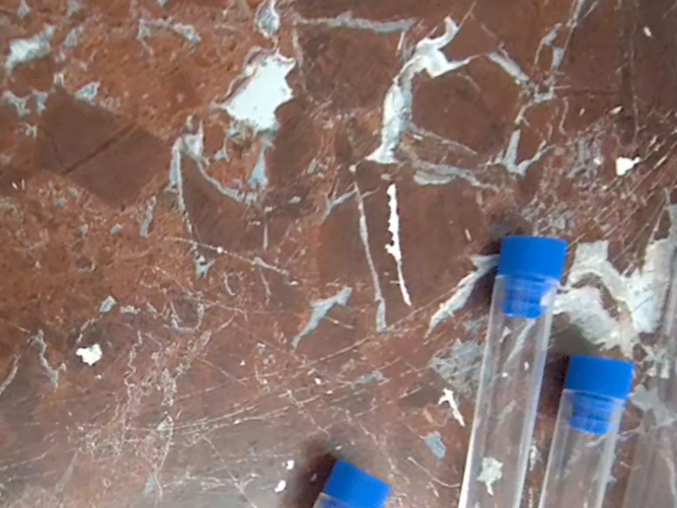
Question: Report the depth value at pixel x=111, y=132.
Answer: About 16.9 centimetres

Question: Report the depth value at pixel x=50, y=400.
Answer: About 15.7 centimetres

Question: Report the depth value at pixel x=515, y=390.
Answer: About 23.0 centimetres

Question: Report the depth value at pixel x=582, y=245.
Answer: About 24.5 centimetres

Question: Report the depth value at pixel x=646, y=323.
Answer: About 25.9 centimetres

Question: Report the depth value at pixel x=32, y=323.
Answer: About 15.6 centimetres

